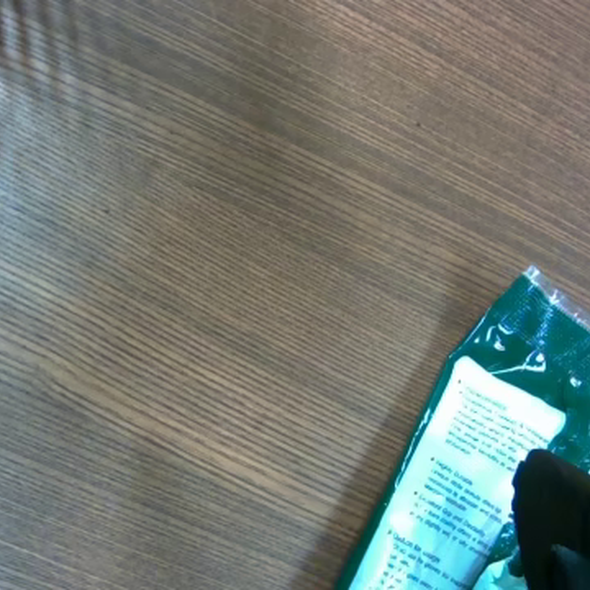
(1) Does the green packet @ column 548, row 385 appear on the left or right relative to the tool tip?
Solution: right
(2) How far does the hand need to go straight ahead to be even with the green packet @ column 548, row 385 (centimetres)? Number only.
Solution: 11.8
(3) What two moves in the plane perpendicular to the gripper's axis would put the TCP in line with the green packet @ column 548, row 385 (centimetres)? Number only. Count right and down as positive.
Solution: 13.4, 6.3
